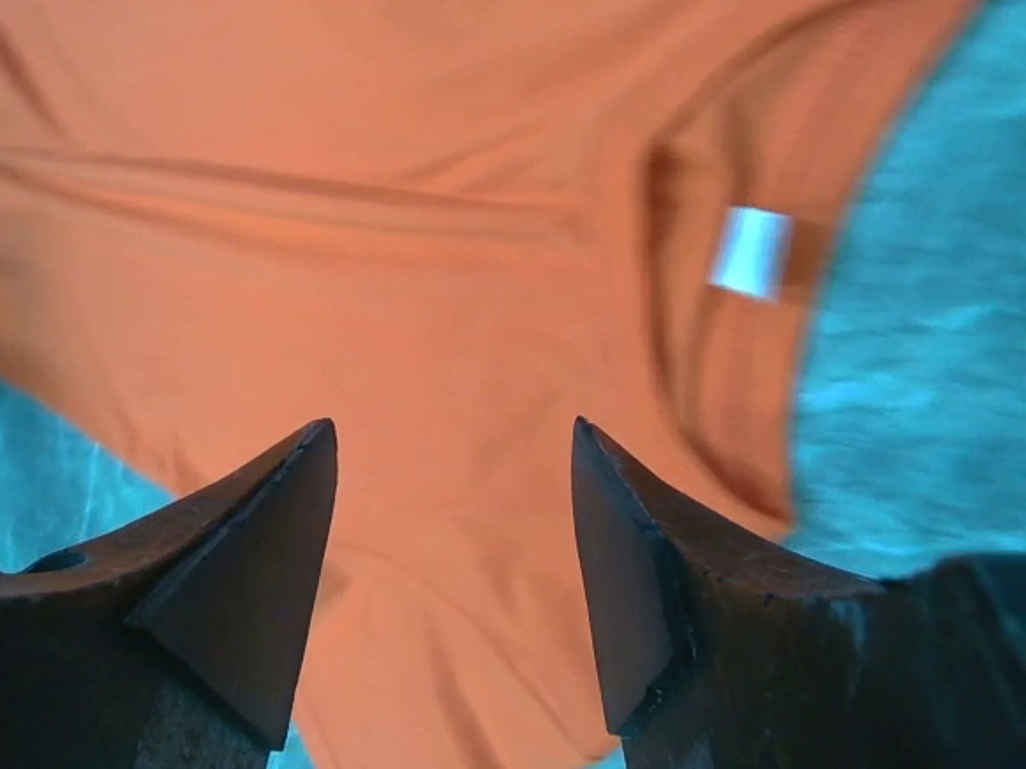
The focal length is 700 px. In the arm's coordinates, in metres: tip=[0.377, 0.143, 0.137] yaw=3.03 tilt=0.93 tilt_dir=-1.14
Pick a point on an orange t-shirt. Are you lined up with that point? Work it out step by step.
Orange t-shirt: pixel (401, 184)
Spot straight below the gripper: (650, 370)
Gap right in the image ≈ -0.114 m
Gap up in the image ≈ 0.072 m
Image right, in the arm's axes = (cos(yaw), sin(yaw)) = (cos(3.03), sin(3.03)) = (-0.994, 0.111)
Image up, in the arm's axes = (-sin(yaw), cos(yaw)) = (-0.111, -0.994)
Move = gap right * image right + gap up * image up = -0.114 * (-0.994, 0.111) + 0.072 * (-0.111, -0.994) = (0.105, -0.084) m
New position = tip + move = (0.377, 0.143) + (0.105, -0.084) = (0.482, 0.059) m
Length of the move = sqrt(0.105^2 + (-0.084)^2) = 0.134 m
Lined up (within 0.02 m)? 0.134 >= 0.02, so no
